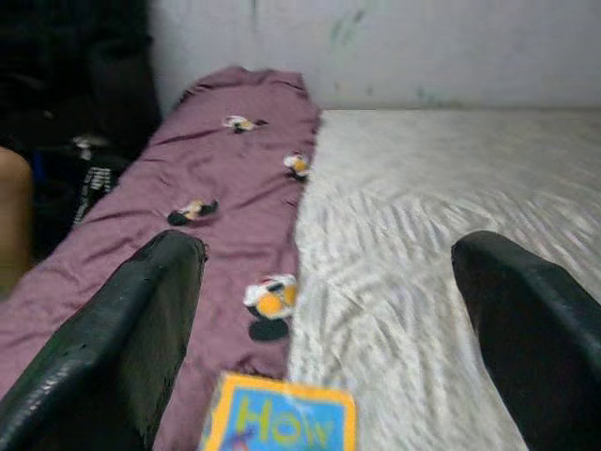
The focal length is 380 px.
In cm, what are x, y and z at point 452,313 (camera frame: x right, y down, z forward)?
(21.7, 13.2, 55.1)

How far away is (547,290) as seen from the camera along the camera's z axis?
0.068m

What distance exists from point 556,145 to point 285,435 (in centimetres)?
103.6

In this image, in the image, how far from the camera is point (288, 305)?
0.559 meters

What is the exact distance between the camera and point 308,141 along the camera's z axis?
3.422 feet

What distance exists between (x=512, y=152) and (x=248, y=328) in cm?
84.9

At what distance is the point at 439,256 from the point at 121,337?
65.8cm

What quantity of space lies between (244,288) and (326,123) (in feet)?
2.506

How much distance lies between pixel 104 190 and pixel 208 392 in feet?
2.771

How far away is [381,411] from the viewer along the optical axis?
1.429 ft

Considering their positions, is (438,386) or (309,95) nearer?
(438,386)

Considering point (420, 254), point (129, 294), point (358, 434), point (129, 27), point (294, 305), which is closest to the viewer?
point (129, 294)

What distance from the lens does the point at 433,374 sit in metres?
0.471

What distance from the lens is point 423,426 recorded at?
419 millimetres

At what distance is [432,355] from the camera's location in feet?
1.618

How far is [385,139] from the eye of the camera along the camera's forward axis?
3.557ft

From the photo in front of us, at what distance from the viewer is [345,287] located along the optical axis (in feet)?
1.976

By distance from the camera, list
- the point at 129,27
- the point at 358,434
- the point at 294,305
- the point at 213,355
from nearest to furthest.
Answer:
the point at 358,434
the point at 213,355
the point at 294,305
the point at 129,27

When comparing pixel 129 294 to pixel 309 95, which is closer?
pixel 129 294

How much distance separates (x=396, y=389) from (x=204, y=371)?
0.230 meters

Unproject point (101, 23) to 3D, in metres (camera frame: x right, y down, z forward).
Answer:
(-0.486, -0.484, 0.929)

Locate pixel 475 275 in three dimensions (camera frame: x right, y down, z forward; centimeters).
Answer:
(4.2, 1.3, 9.2)

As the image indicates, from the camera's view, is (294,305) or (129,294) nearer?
(129,294)
